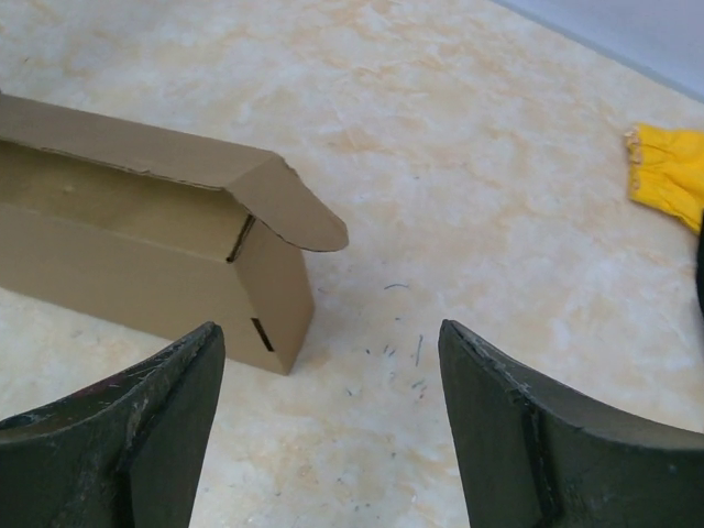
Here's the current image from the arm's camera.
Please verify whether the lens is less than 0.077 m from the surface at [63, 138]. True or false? false
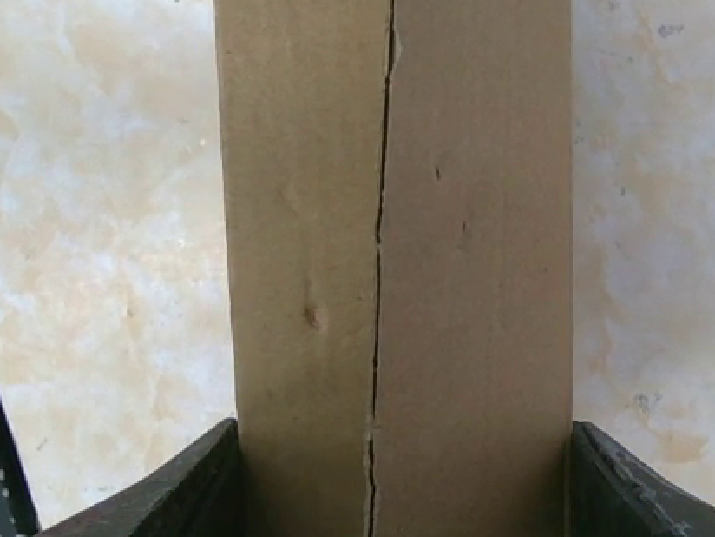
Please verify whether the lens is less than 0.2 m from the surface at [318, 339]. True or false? true
